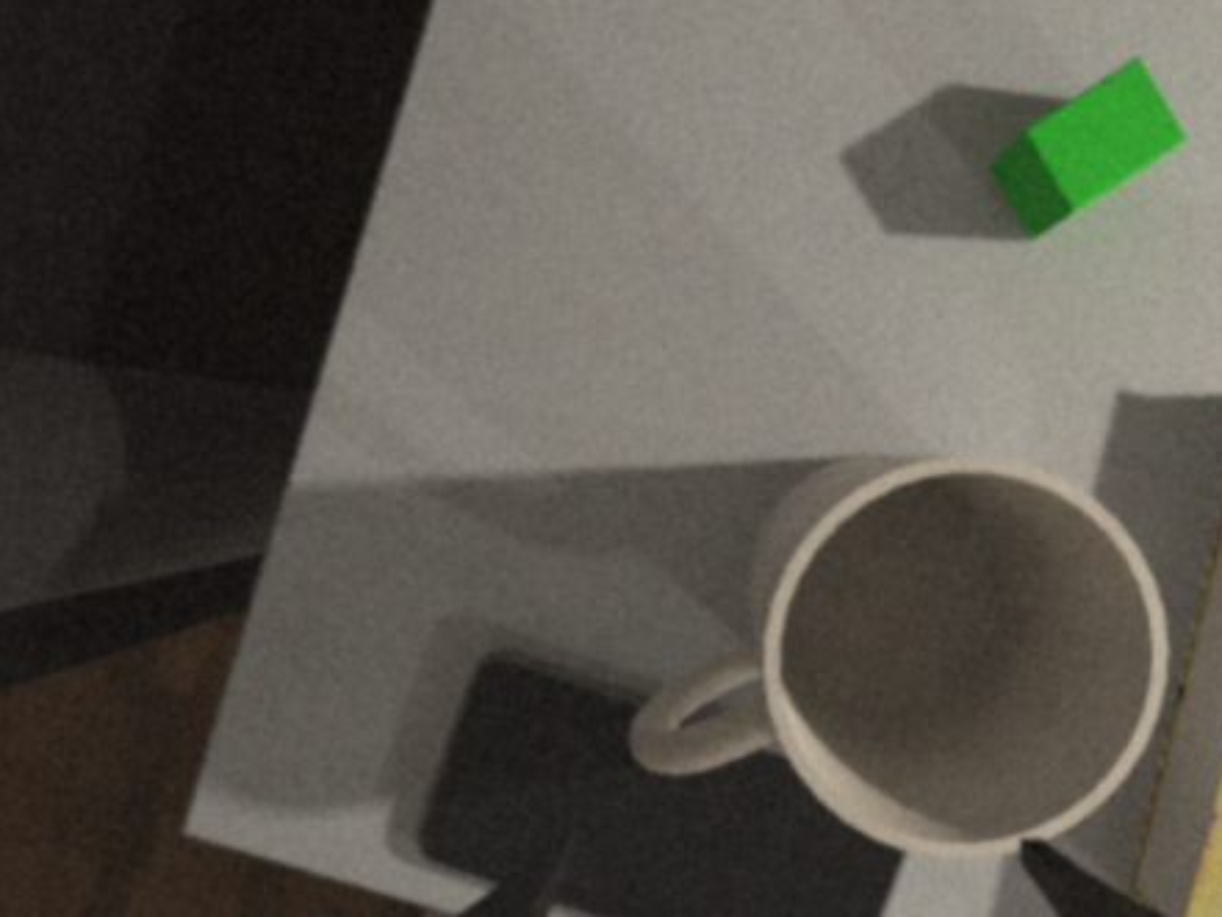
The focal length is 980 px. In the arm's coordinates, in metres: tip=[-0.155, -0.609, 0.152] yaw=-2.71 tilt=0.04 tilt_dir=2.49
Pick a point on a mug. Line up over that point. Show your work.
Mug: pixel (935, 655)
Spot straight below the gripper: (760, 666)
Offset right in the image ≈ 0.054 m
Offset up in the image ≈ 0.004 m
Image right, in the arm's axes = (cos(yaw), sin(yaw)) = (cos(-2.71), sin(-2.71)) = (-0.908, -0.418)
Image up, in the arm's axes = (-sin(yaw), cos(yaw)) = (0.418, -0.908)
Move = offset right · image right + offset up · image up = 0.054 · (-0.908, -0.418) + 0.004 · (0.418, -0.908) = (-0.047, -0.026) m
Goal = tip + move = (-0.155, -0.609) + (-0.047, -0.026) = (-0.202, -0.635) m
Distance to move = √((-0.047)² + (-0.026)²) = 0.054 m
Lined up before the move (within 0.02 m)? 0.054 ≥ 0.02, so no
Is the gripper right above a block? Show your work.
Block: pixel (1087, 148)
Spot straight below the gripper: (760, 666)
Offset right in the image ≈ 0.084 m
Offset up in the image ≈ 0.147 m
Image right, in the arm's axes = (cos(yaw), sin(yaw)) = (cos(-2.71), sin(-2.71)) = (-0.908, -0.418)
Image up, in the arm's axes = (-sin(yaw), cos(yaw)) = (0.418, -0.908)
Move = offset right · image right + offset up · image up = 0.084 · (-0.908, -0.418) + 0.147 · (0.418, -0.908) = (-0.015, -0.169) m
Goal = tip + move = (-0.155, -0.609) + (-0.015, -0.169) = (-0.170, -0.778) m
Distance to move = √((-0.015)² + (-0.169)²) = 0.170 m
Lined up (within 0.02 m)? 0.170 ≥ 0.02, so no
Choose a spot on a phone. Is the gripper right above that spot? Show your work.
Phone: pixel (652, 835)
Spot straight below the gripper: (760, 666)
Offset right in the image ≈ -0.032 m
Offset up in the image ≈ -0.050 m
Image right, in the arm's axes = (cos(yaw), sin(yaw)) = (cos(-2.71), sin(-2.71)) = (-0.908, -0.418)
Image up, in the arm's axes = (-sin(yaw), cos(yaw)) = (0.418, -0.908)
Move = offset right · image right + offset up · image up = -0.032 · (-0.908, -0.418) + (-0.050) · (0.418, -0.908) = (0.008, 0.059) m
Goal = tip + move = (-0.155, -0.609) + (0.008, 0.059) = (-0.147, -0.550) m
Distance to move = √(0.008² + 0.059²) = 0.060 m
Lined up (within 0.02 m)? 0.060 ≥ 0.02, so no
